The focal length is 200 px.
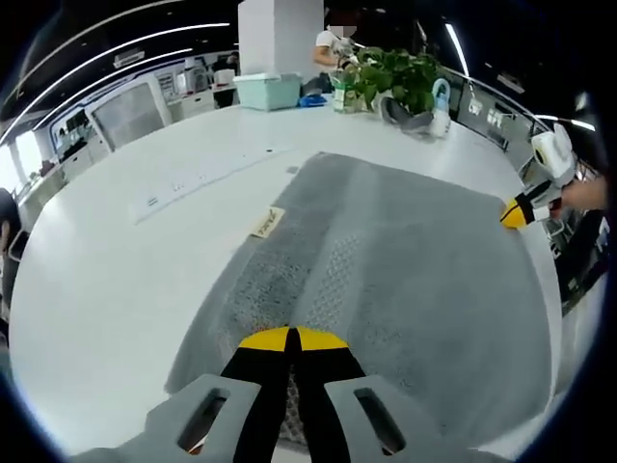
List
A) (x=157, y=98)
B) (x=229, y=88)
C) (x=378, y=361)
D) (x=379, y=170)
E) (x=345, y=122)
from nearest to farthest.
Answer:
1. (x=378, y=361)
2. (x=379, y=170)
3. (x=345, y=122)
4. (x=157, y=98)
5. (x=229, y=88)

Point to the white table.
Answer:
(107, 271)

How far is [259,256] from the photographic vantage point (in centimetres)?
16.0

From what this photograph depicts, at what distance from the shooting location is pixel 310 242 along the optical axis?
16.7 cm

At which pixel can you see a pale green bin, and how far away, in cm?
(271, 92), 53.3 cm

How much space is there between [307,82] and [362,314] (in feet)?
2.469

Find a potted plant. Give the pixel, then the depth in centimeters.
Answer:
[390,79], 42.9 centimeters

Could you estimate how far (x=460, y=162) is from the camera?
0.367 metres

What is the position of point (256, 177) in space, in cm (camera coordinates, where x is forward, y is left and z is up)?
(25.6, 5.7, 7.5)

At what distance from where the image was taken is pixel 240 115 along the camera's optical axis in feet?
1.844

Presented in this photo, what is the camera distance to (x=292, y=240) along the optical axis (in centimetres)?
17.0

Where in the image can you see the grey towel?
(386, 271)

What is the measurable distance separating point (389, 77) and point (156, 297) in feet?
2.317

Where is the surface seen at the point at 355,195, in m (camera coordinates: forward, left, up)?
(0.212, -0.059, 0.042)

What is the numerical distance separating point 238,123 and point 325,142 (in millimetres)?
270

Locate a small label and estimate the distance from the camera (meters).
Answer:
(268, 222), 0.192 meters

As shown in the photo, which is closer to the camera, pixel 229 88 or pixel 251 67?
pixel 229 88

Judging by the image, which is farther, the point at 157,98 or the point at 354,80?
the point at 157,98

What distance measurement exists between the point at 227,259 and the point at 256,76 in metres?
0.634

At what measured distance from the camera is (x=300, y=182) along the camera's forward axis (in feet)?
0.793

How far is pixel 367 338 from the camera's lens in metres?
0.108

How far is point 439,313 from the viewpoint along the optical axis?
0.113 metres
